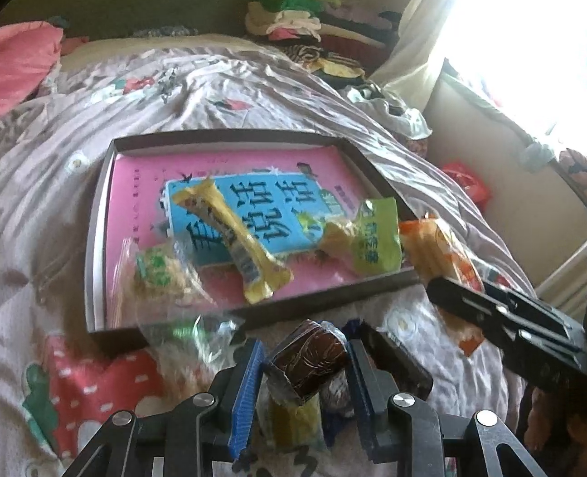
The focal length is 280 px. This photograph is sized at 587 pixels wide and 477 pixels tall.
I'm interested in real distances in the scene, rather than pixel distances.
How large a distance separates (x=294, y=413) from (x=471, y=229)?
0.379m

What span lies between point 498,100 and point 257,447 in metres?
2.385

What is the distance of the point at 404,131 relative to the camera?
4.051ft

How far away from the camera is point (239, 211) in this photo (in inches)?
10.05

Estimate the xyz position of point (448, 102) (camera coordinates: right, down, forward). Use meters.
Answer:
(0.960, -0.904, 1.441)

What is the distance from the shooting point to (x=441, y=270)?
158 millimetres

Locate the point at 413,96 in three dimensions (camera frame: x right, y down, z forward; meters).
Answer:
(0.732, -0.926, 1.497)

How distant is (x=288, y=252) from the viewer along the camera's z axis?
23.5 centimetres

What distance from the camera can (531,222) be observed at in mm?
1093

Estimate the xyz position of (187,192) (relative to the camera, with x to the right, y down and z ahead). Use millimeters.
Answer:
(-86, -40, 216)

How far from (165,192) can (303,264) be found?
150 millimetres

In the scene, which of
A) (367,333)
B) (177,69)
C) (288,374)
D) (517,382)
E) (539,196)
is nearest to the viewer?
(288,374)

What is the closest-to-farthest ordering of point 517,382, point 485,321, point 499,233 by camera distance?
1. point 485,321
2. point 517,382
3. point 499,233

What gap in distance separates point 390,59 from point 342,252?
5.798 feet

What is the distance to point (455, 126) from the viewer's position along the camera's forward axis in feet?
4.690

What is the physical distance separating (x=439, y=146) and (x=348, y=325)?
174.0 centimetres

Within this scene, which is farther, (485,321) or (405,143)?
(405,143)

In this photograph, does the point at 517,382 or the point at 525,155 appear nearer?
the point at 517,382

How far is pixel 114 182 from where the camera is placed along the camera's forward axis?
0.762ft

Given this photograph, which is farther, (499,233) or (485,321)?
(499,233)

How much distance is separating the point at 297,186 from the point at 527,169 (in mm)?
1494

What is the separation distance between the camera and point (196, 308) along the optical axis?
14.9 centimetres

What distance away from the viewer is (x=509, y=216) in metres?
1.205
